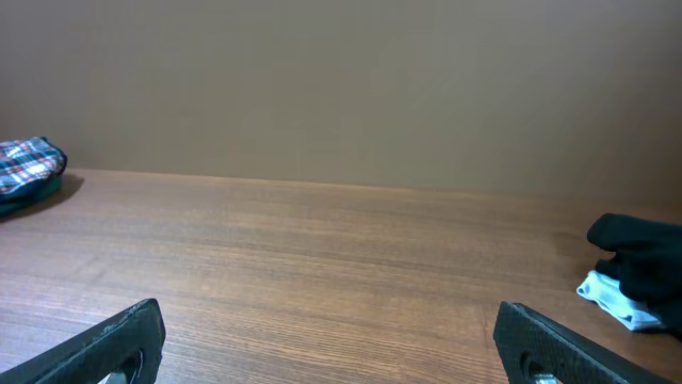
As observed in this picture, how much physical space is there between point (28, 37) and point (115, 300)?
1.978 feet

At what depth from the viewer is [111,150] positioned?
2.391ft

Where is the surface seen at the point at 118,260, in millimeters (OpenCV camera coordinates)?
(-285, 91, 447)

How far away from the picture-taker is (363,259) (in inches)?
17.09

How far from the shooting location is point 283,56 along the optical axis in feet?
1.851

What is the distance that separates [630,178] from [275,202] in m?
0.567

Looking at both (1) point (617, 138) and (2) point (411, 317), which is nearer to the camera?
(2) point (411, 317)

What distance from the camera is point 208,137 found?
0.663 m

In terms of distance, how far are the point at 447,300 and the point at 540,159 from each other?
32.8 cm

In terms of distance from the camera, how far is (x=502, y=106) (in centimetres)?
53.0

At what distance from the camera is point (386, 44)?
1.720 ft

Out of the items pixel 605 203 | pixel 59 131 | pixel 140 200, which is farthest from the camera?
pixel 59 131

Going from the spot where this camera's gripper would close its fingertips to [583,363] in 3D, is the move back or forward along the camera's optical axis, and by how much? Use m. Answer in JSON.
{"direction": "back", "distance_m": 0.030}

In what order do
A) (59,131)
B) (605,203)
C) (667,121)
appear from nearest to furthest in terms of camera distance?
(667,121) < (605,203) < (59,131)

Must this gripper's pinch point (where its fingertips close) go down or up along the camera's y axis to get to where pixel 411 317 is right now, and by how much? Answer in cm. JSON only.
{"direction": "down", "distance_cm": 9.1}

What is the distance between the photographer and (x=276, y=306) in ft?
1.195

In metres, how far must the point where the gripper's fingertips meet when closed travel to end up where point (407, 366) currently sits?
0.238

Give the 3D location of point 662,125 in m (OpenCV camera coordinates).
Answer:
(0.469, -0.095, 0.496)

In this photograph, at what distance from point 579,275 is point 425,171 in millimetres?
277

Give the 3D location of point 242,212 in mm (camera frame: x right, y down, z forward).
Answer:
(-153, 35, 556)

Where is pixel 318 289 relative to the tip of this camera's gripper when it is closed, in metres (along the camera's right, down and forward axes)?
(-0.022, 0.075, 0.292)

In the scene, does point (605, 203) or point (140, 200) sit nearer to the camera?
point (605, 203)

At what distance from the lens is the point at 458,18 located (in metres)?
0.489

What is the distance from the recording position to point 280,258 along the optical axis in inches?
17.38

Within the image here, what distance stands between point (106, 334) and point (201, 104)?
62.9 cm

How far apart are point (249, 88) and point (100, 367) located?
58.4 cm

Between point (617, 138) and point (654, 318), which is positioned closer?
point (654, 318)
